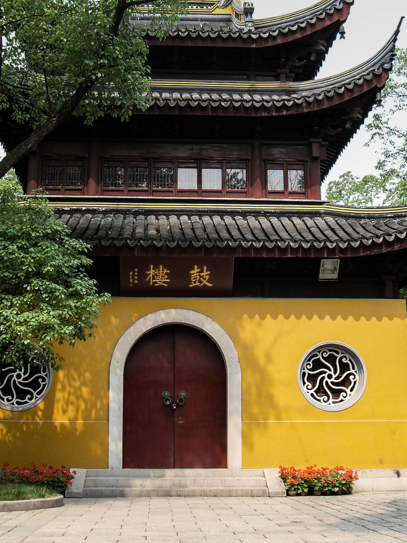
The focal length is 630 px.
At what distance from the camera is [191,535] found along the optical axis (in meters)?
6.20

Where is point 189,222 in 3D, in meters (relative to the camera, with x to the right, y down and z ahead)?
(-0.24, -0.86, 11.09)

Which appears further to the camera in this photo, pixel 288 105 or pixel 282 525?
pixel 288 105

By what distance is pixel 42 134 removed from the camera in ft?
29.1

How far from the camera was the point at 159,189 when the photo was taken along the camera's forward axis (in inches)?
476

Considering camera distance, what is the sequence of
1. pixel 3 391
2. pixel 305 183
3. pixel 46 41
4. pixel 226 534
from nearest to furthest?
1. pixel 226 534
2. pixel 46 41
3. pixel 3 391
4. pixel 305 183

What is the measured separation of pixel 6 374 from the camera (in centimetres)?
1027

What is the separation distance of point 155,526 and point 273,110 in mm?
7607

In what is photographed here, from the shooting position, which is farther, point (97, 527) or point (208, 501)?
point (208, 501)

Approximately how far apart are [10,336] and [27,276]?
884mm

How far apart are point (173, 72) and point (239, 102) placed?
7.74ft

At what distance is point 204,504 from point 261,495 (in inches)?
49.8

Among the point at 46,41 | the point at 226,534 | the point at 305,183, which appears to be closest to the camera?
the point at 226,534

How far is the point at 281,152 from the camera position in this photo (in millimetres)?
12342

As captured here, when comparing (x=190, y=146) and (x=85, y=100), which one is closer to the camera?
(x=85, y=100)

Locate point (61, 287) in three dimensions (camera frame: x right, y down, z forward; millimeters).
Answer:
(-1816, 208, 8115)

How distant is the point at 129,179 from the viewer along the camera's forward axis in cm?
1211

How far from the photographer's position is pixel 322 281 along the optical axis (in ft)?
35.9

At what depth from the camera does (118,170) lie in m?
12.1

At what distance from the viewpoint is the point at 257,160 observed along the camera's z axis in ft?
40.1

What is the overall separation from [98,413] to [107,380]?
0.53 meters

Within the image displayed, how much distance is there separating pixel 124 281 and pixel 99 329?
90 cm

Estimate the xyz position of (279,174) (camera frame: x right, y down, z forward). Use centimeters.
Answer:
(148, -190, 1227)
